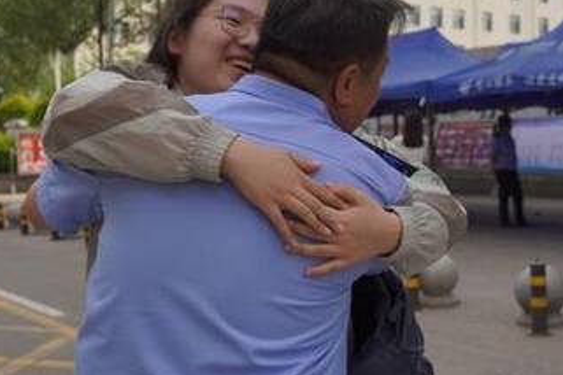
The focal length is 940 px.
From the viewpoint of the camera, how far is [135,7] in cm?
2978

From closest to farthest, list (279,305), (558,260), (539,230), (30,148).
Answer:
(279,305) → (558,260) → (539,230) → (30,148)

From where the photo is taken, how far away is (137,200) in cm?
144

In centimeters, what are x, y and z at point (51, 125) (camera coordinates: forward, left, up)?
(154, 37, 10)

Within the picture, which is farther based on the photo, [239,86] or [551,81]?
[551,81]

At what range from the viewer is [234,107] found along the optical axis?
148 centimetres

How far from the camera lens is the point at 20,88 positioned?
35.9 m

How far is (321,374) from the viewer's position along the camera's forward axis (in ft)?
4.79

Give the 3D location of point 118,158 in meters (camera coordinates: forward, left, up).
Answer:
(1.43, 0.25, 0.04)

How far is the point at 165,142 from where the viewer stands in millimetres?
1371

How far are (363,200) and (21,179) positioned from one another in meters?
25.5

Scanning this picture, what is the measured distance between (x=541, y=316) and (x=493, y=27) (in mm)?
62082

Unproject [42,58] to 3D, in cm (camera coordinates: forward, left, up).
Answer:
(3476, 879, 476)

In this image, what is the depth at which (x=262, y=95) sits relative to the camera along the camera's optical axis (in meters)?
1.48

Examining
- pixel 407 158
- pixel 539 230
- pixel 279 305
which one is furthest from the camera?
pixel 539 230

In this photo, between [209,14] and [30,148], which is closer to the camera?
[209,14]

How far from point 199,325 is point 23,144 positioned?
948 inches

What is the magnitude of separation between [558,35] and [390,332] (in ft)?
45.5

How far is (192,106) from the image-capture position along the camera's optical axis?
4.93 ft

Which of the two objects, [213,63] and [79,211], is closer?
[79,211]

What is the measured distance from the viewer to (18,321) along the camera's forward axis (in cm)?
840

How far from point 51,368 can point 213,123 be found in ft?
18.1

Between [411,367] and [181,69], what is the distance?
33.6 inches
